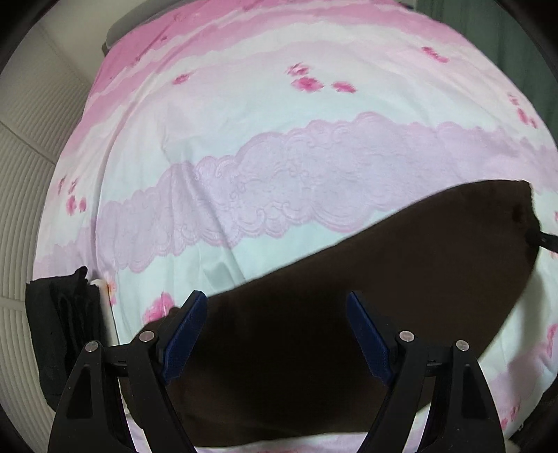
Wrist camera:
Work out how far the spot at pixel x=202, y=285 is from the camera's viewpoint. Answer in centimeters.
It's 22.3 cm away.
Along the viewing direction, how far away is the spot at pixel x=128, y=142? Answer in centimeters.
About 30.4 cm.
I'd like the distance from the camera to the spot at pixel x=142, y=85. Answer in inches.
Maybe 14.6 in.
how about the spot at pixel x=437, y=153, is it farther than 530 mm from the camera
no
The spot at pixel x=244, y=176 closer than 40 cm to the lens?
yes
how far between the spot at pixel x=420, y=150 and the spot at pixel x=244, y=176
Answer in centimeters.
~22.8 cm
